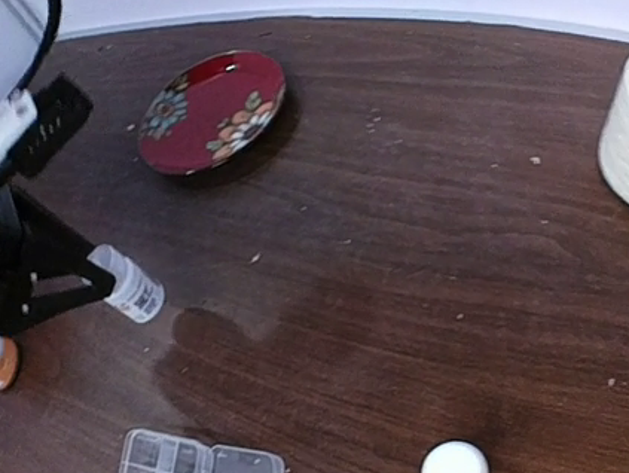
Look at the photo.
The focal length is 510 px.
Prompt: how much deeper in the frame is the point at [243, 122] than the point at [101, 443]
Answer in cm.
Response: 11.0 centimeters behind.

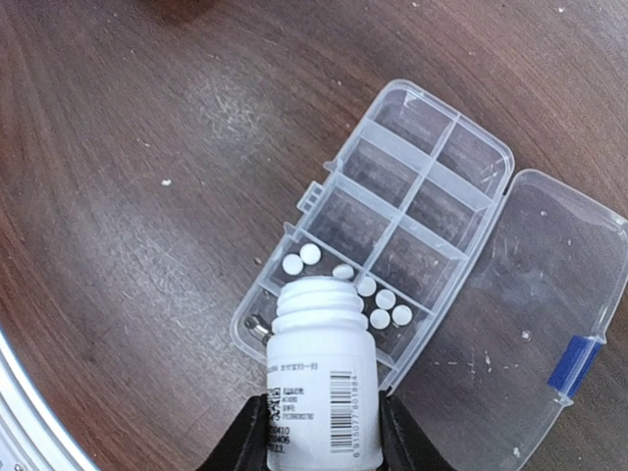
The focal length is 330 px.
Prompt: how much deeper in the frame is the point at [193, 373] than the point at [336, 295]
Answer in cm.
Response: 4.3 centimeters behind.

